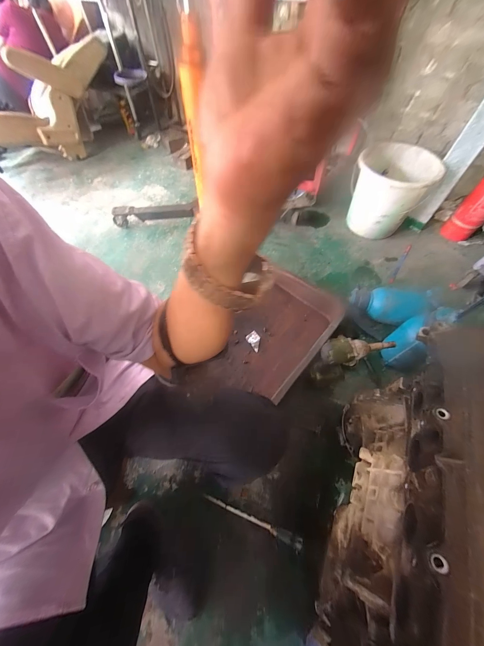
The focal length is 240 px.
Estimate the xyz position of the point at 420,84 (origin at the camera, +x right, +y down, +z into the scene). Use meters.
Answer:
(0.764, -1.019, 1.005)

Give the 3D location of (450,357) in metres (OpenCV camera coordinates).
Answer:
(0.276, 0.045, 0.311)

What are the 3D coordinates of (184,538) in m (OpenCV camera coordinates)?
(-0.135, 0.500, 0.547)

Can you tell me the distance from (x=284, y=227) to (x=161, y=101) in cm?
152.6

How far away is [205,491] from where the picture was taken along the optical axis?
2.194 feet

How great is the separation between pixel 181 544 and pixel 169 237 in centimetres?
118.9

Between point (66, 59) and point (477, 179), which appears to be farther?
point (66, 59)

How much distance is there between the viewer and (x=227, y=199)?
4.53 inches

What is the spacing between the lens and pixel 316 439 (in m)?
0.732

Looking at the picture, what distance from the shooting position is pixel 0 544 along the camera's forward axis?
0.996 ft

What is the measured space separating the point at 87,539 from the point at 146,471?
1.213ft

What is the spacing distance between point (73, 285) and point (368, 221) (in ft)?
4.074

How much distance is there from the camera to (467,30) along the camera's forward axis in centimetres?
84.4

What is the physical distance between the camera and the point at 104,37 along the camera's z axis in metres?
1.463

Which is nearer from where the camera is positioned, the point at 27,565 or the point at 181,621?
the point at 27,565

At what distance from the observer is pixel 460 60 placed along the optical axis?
89.5 cm

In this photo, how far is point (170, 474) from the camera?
27.18 inches

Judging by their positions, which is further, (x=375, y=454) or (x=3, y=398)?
(x=375, y=454)

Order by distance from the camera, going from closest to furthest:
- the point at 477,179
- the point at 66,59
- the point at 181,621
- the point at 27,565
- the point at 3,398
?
the point at 3,398 < the point at 27,565 < the point at 181,621 < the point at 477,179 < the point at 66,59

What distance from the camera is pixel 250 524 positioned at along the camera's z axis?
611 mm

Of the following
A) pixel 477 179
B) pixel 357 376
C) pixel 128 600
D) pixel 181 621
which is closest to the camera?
pixel 128 600

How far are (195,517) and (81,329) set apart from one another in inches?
24.86

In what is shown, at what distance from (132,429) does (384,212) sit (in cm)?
119.8
